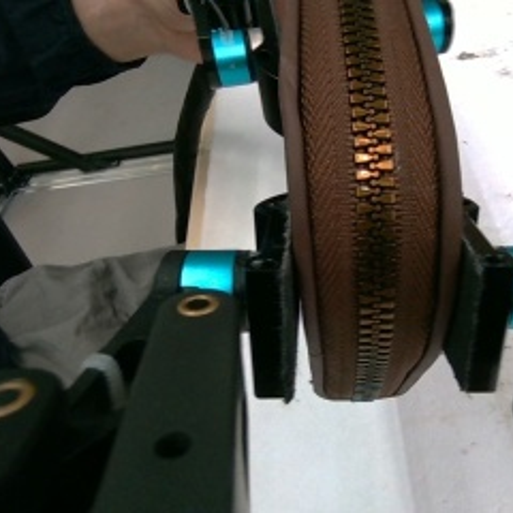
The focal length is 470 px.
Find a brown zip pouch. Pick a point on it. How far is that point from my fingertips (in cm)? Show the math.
Where the fingertips would meet: pixel (361, 283), depth ≈ 11.2 cm
Brown zip pouch: pixel (370, 140), depth ≈ 7.8 cm
Ahead = object depth - fingertip depth = 7.8 - 11.2 = -3.4 cm
Right of the fingertips ≈ -0.1 cm
Down from the fingertips ≈ -2.6 cm
Total distance = √(ahead² + right² + down²) = √((-3.4)² + (-0.1)² + (-2.6)²) = 4.3 cm
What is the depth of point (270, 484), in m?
0.189
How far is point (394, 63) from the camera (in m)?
0.080
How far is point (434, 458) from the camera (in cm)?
18.6
